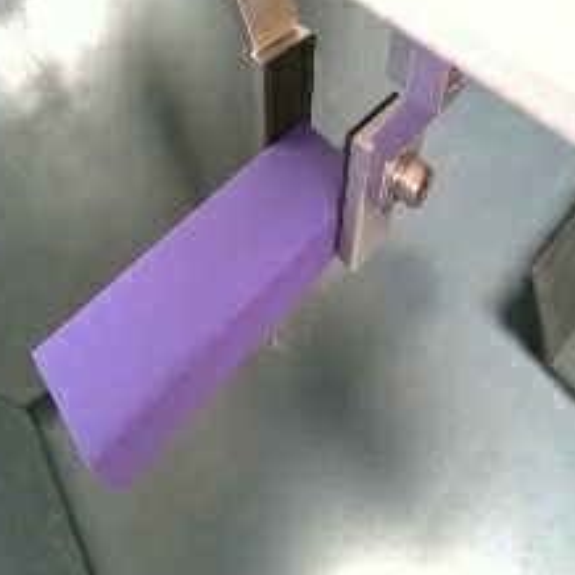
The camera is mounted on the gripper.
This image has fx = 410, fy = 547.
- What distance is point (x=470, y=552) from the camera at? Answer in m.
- Roughly 0.170 m.
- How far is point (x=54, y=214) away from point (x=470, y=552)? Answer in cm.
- Roughly 21.5 cm.
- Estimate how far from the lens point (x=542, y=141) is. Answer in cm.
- Roughly 27.9 cm.
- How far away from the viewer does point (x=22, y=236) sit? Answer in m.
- Roughly 0.187 m.
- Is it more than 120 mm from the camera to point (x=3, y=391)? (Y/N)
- Y.
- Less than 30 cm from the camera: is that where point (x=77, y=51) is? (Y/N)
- Y.
